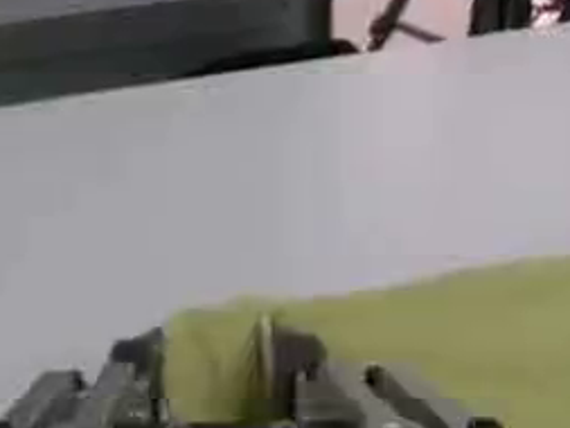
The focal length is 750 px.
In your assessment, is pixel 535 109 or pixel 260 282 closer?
pixel 260 282

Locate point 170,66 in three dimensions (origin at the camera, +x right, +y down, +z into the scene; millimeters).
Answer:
(-191, -242, 1194)

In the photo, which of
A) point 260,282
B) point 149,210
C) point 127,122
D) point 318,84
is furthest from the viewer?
point 318,84

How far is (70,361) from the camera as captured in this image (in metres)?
0.224

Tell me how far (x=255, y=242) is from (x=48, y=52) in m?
0.938

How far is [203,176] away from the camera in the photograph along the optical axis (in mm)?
314

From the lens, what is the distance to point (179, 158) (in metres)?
0.327

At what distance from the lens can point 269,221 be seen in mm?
289

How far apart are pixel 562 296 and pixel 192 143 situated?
0.165 metres

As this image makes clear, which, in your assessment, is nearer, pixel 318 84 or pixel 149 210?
pixel 149 210

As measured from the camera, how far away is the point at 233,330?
22.0 cm

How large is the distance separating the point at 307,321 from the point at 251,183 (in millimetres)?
87

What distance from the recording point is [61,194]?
30.1 centimetres

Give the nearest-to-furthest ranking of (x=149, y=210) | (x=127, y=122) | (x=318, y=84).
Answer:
(x=149, y=210) < (x=127, y=122) < (x=318, y=84)

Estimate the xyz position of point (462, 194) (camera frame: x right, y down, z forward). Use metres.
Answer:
(0.068, -0.008, 0.307)

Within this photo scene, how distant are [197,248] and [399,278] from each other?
72 mm

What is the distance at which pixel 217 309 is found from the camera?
236 mm

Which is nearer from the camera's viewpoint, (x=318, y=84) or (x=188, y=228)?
(x=188, y=228)

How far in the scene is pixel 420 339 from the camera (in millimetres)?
237

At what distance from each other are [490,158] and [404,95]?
0.227 feet

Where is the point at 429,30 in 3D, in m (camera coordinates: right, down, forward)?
(0.242, -0.318, 1.319)

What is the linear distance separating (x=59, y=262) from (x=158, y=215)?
4.6 cm

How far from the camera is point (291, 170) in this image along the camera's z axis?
321 mm
